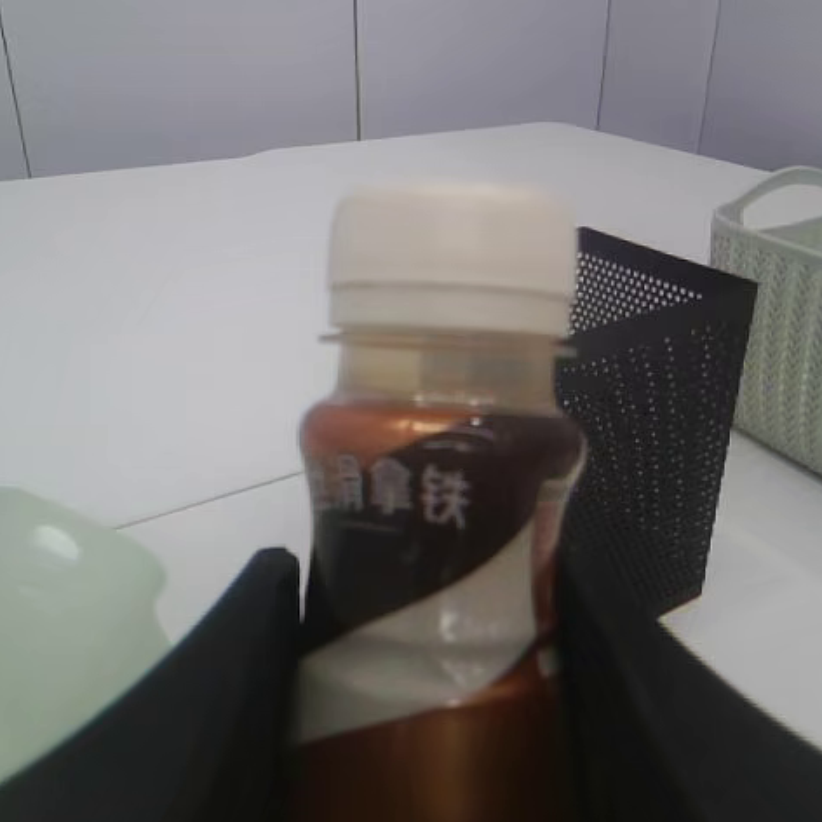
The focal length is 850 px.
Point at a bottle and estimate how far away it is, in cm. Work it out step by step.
Position in the image: (441, 451)
Opposite edges: (314, 508), (559, 515)
Size in the image = √((559 - 314)² + (515 - 508)²) = 245 px
Real size ≈ 2.8 cm
Depth = focal length · real size / size in the image = 850 · 2.8 / 245 = 9.7 cm
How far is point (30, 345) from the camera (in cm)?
45.0
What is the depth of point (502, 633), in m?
0.091
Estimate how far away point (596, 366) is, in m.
0.212
